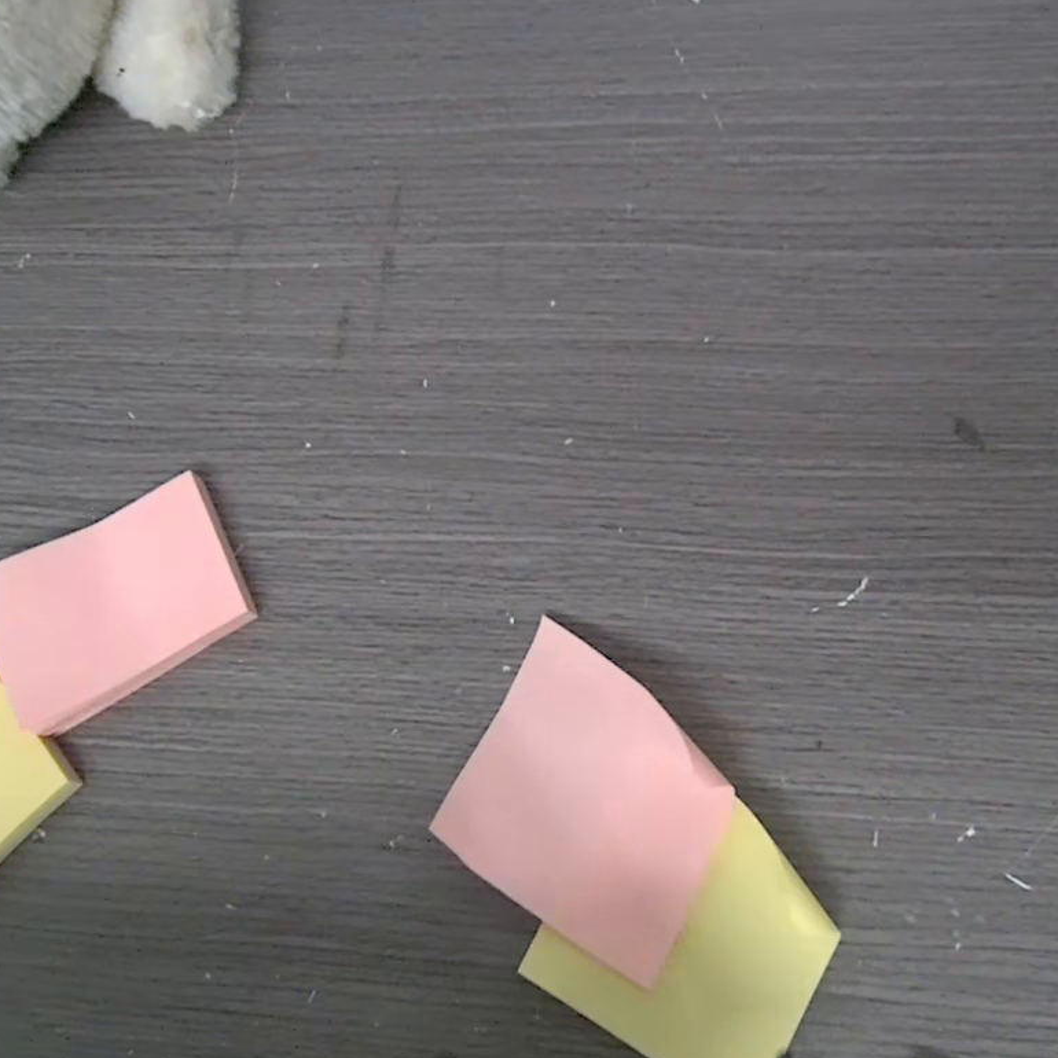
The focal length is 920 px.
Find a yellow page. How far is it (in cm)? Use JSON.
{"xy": [712, 985], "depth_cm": 25.9}
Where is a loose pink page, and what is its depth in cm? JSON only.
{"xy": [583, 800], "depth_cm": 26.5}
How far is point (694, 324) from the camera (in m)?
0.31
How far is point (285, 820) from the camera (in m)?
0.29
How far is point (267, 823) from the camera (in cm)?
28.9
